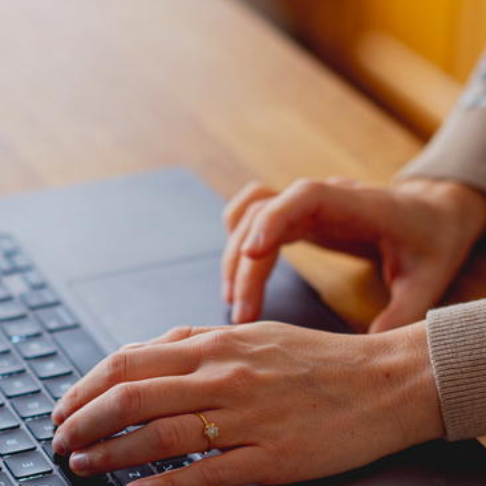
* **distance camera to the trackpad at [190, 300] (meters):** 1.04
